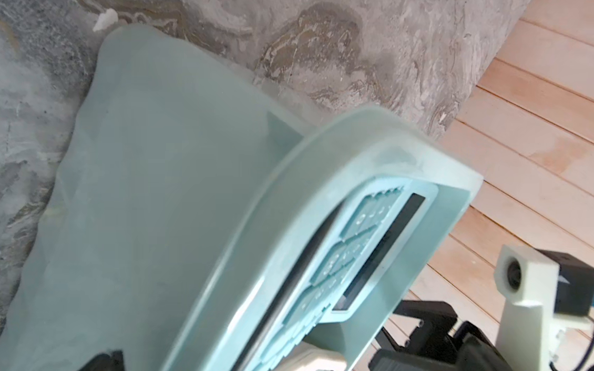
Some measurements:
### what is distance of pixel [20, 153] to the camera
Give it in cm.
16.4

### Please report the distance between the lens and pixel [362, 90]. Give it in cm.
35.1

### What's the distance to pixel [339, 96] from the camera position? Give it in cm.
33.0

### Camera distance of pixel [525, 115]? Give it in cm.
62.1

